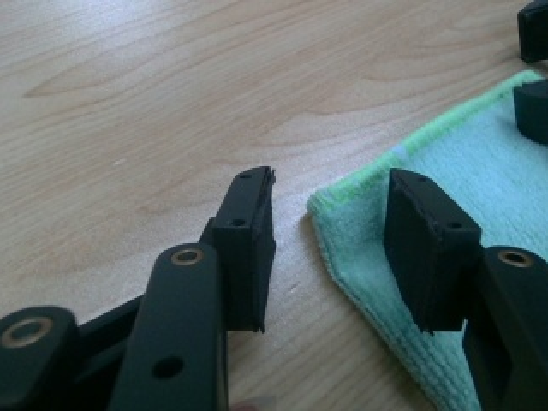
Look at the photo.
Operator: Give the depth of the spot at pixel (459, 250) relative to the camera. [mm] Just the number.
Robot: 68
Operator: closest to cam between the spot at pixel (418, 185) and the spot at pixel (194, 209)?
Robot: spot at pixel (418, 185)
Operator: What distance separates the spot at pixel (161, 249) from the camera? [mm] Just the number.
Robot: 107
Operator: Estimate depth: the spot at pixel (60, 53). [mm] Just the number.
Robot: 133
Operator: Estimate the distance from the camera to the spot at pixel (242, 250). [mm] Just the number.
Robot: 75
